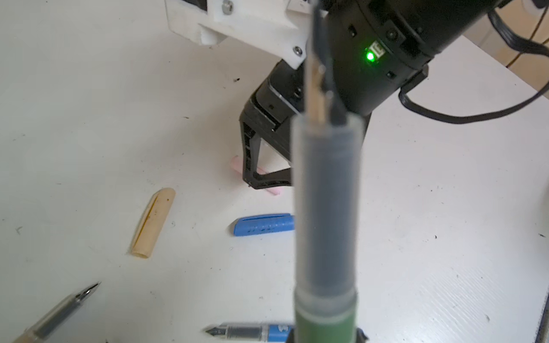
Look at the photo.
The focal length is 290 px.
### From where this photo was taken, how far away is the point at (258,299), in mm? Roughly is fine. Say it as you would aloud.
two hundred forty-five millimetres

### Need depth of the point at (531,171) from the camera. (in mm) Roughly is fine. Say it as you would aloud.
three hundred fifty millimetres

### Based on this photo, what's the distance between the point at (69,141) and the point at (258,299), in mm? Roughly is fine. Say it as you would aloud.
two hundred twenty-one millimetres

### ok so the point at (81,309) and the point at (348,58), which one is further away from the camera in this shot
the point at (81,309)

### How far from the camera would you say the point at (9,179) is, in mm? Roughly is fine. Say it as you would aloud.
two hundred eighty-two millimetres

